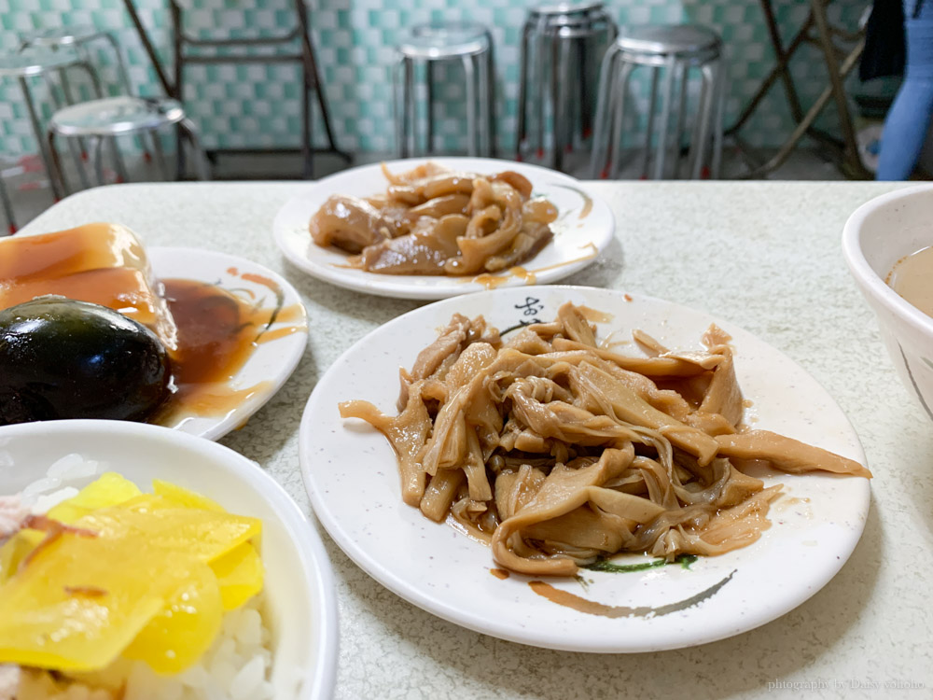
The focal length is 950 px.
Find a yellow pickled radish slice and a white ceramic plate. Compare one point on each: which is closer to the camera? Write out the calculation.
Yellow pickled radish slice: at (174, 528), depth ≈ 23.1 cm
White ceramic plate: at (514, 604), depth ≈ 26.8 cm
Comparison: 23.1 < 26.8
Closer to the camera: yellow pickled radish slice
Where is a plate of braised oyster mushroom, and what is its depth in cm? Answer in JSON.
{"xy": [583, 468], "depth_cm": 31.7}
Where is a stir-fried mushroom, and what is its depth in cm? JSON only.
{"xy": [582, 444], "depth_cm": 32.5}
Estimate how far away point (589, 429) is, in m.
0.318
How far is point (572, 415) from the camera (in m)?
0.318
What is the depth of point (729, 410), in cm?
33.5
